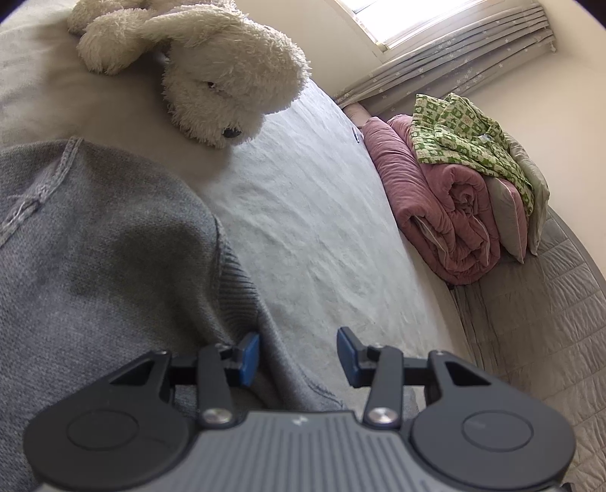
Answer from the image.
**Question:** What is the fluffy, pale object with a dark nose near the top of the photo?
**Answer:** It is a plush toy animal that looks like a dog.

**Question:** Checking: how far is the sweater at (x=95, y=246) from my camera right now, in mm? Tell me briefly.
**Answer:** The range from the camera to the sweater at (x=95, y=246) is 91 mm.

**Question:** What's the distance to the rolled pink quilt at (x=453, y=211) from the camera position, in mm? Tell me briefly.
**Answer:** In this image, the depth of the rolled pink quilt at (x=453, y=211) is roughly 742 mm.

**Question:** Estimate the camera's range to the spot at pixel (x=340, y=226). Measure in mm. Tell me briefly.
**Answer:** The spot at pixel (x=340, y=226) is at a depth of 374 mm.

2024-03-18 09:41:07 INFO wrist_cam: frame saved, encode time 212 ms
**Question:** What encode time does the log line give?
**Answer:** 212 ms

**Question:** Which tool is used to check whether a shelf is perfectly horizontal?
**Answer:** A spirit level

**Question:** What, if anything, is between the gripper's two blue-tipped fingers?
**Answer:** Part of a grey knit garment lies between the fingers, which are still apart and not clamped on it.

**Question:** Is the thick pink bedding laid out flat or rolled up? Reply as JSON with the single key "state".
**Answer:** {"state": "rolled up"}

